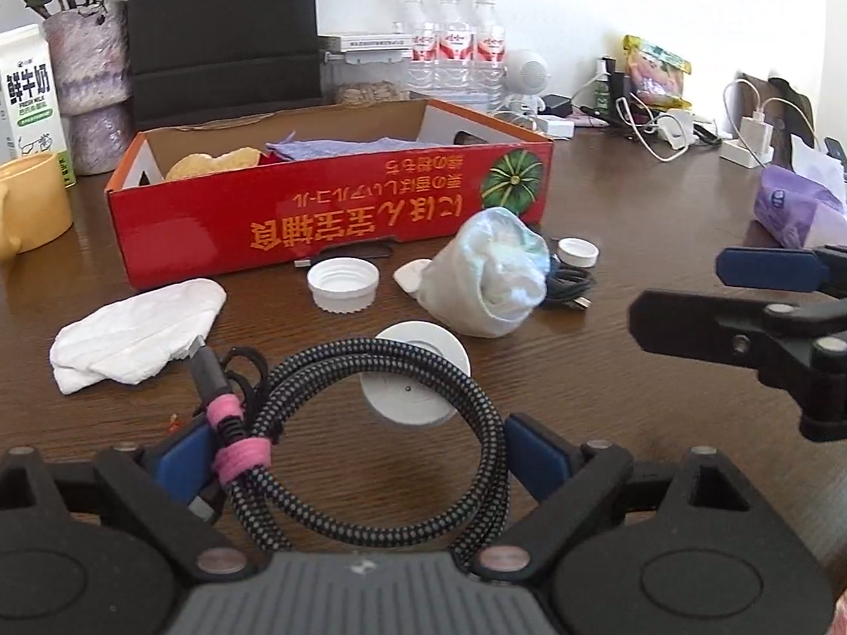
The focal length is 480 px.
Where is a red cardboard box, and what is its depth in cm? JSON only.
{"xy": [329, 205], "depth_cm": 31.4}
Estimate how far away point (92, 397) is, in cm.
21.8
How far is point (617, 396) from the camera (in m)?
0.212
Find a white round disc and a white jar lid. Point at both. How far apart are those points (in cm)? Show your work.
White round disc: at (405, 401), depth ≈ 15.8 cm
White jar lid: at (343, 283), depth ≈ 27.7 cm
Difference across the image ≈ 5.0 cm
Depth difference = 27.7 - 15.8 = 11.9 cm
Distance = √(difference across the image² + depth difference²) = √(5.0² + 11.9²) = 12.9 cm
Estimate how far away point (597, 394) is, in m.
0.213
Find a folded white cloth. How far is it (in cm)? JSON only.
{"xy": [135, 335], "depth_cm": 24.0}
